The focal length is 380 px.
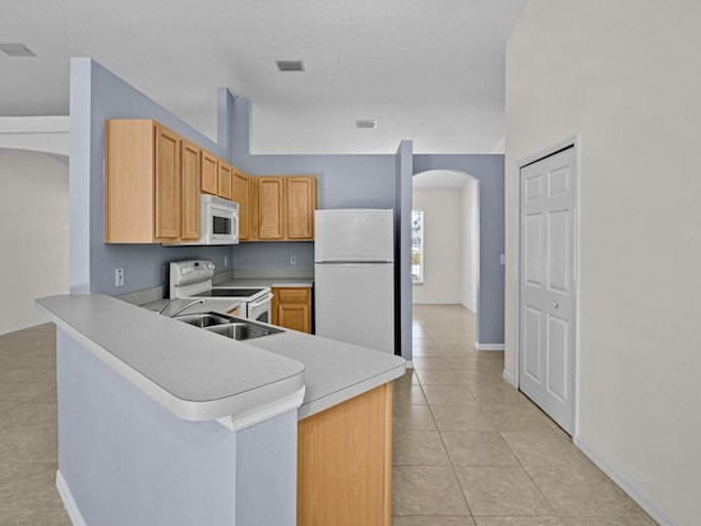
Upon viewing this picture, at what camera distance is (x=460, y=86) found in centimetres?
420

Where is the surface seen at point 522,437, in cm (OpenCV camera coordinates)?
(115, 115, 257)

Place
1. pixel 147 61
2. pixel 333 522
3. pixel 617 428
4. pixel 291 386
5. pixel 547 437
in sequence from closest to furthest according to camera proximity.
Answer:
1. pixel 291 386
2. pixel 333 522
3. pixel 617 428
4. pixel 547 437
5. pixel 147 61

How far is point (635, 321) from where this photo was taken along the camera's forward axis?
75.0 inches

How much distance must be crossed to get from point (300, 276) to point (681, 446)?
383cm

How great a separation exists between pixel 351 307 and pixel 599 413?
90.8 inches

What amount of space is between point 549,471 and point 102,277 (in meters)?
2.76

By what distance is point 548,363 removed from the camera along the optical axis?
9.18 feet

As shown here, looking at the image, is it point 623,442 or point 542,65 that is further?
point 542,65

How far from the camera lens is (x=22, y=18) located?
298cm

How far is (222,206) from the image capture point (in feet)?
10.9

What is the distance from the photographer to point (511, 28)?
313cm

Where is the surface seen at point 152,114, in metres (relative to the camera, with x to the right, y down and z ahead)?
(-1.39, -1.05, 2.68)

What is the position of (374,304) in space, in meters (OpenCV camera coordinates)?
(0.25, 0.42, 3.97)

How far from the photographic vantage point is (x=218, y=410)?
721 mm

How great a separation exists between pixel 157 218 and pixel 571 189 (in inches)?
101

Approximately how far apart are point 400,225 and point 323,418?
3.35 metres

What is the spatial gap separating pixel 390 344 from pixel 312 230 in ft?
5.27

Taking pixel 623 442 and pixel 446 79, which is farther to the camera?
pixel 446 79

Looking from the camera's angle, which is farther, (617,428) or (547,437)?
(547,437)

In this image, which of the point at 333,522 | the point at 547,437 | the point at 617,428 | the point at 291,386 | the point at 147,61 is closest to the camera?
the point at 291,386

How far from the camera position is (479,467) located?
224 centimetres

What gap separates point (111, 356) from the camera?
3.32 ft
